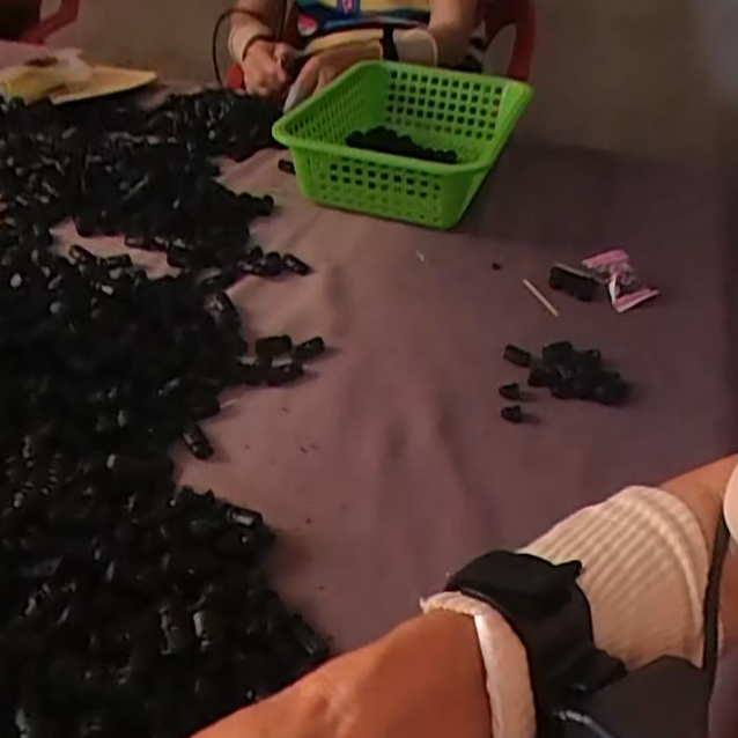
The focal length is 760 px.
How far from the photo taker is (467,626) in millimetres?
241

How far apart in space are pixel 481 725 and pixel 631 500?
0.12m

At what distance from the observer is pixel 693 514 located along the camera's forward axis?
306mm

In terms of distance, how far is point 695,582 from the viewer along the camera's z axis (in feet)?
0.96

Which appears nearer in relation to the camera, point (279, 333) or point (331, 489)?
point (331, 489)

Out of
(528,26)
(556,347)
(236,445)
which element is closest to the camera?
(236,445)

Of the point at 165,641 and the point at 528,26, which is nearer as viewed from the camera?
the point at 165,641

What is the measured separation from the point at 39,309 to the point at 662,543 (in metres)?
0.42

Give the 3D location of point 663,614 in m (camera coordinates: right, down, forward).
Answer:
(0.109, 0.091, 0.284)

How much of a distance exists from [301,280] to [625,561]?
1.441 feet

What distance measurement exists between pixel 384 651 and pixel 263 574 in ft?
0.65

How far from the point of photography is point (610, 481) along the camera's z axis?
0.52m

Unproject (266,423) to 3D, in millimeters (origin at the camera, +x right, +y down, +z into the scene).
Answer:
(-70, 38, 522)

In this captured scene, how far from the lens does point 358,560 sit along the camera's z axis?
1.444 ft

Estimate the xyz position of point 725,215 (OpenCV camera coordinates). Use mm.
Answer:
(498, -214, 1066)

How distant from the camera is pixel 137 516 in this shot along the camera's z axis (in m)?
0.40

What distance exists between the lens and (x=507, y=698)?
0.780 feet

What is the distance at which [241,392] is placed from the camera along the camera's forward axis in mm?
546

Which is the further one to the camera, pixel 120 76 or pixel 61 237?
pixel 120 76

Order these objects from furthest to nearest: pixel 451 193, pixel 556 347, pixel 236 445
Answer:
pixel 451 193
pixel 556 347
pixel 236 445

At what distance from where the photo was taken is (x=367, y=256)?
0.72 m

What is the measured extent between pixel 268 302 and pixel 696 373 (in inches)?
13.75

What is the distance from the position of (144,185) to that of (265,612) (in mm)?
478
